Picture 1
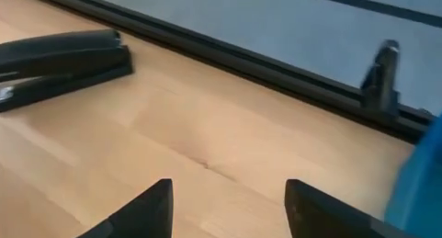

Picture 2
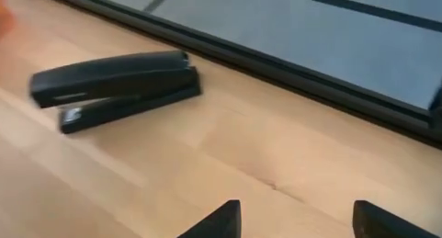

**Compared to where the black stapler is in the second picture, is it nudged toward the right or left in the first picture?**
Left.

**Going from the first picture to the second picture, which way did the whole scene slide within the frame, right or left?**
Right.

